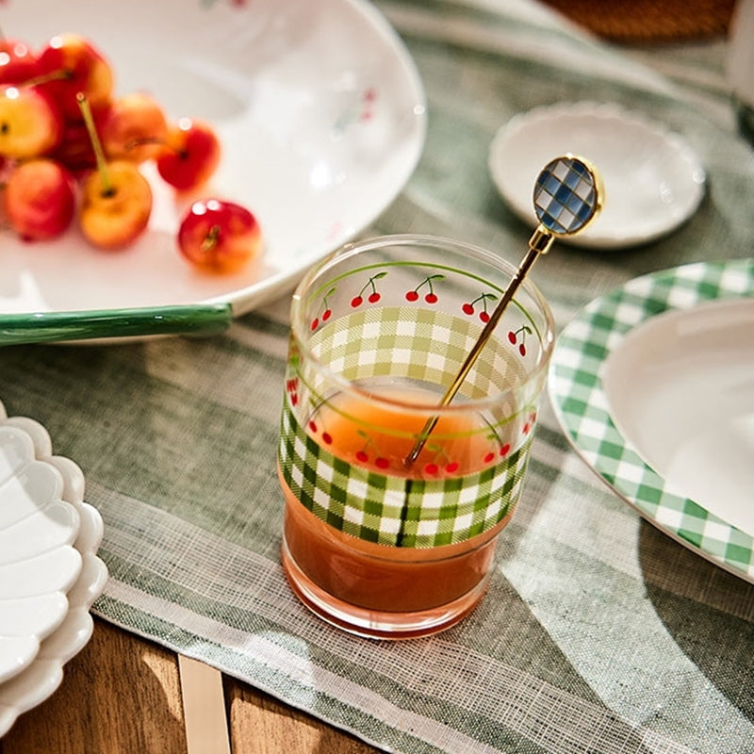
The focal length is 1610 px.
distance between the white oval plate @ (619, 158) and the glass tumbler @ (385, 413) (meters)	0.273
depth of the white oval plate @ (619, 158) (meters)	0.658
greater camera distance (the glass tumbler @ (385, 413), point (300, 139))	point (300, 139)
point (542, 34) distance from lens (meters)	0.734
foreground pick, point (552, 631) vs point (283, 22)	point (552, 631)
range point (552, 631) to point (300, 139) (meters)	0.254
